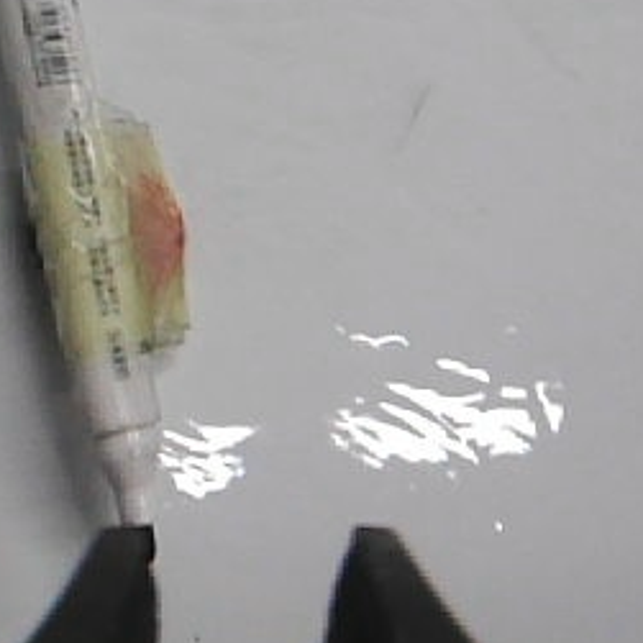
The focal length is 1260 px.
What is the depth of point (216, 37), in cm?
26.7
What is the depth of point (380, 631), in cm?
10.3
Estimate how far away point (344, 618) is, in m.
0.119
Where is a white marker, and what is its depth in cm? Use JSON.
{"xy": [73, 180], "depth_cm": 23.5}
